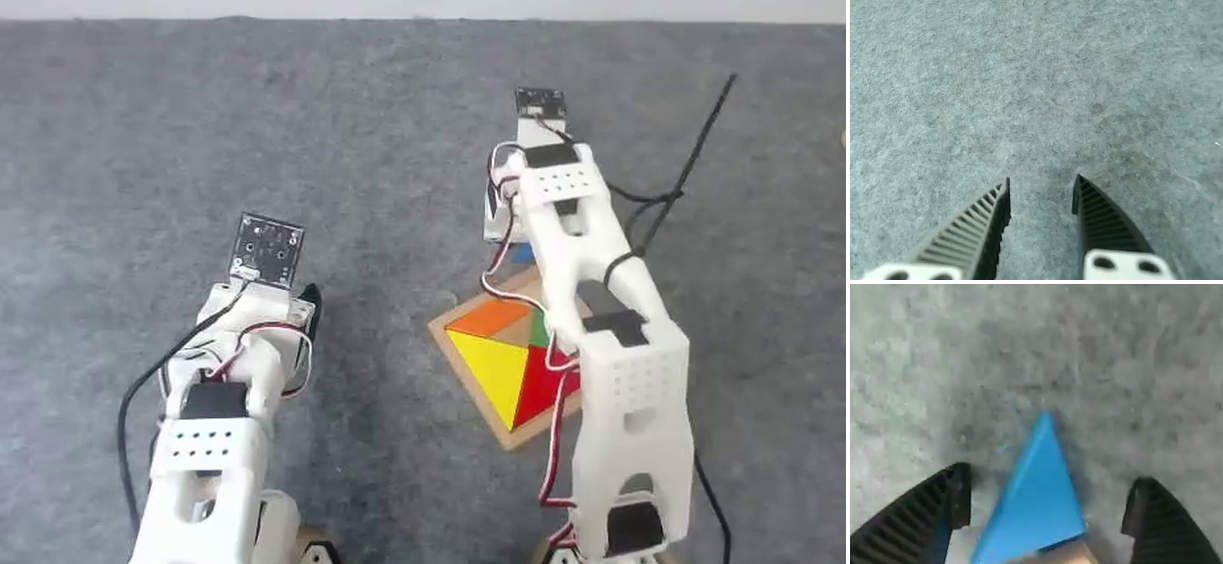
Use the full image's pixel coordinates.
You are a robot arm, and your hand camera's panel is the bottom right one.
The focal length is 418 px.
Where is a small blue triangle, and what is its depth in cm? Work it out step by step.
Location: (1032, 497)
Endpoints: (1004, 487), (1085, 528)
Size in pixels = sqrt((1085 - 1004)^2 + (528 - 487)^2) = 91 px
True size ≈ 2.7 cm
Distance from the camera = focal length * true size / size in pixels = 418 * 2.7 / 91 = 12.4 cm
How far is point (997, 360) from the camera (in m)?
0.119
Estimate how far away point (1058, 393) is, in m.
0.122
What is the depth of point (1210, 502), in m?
0.128
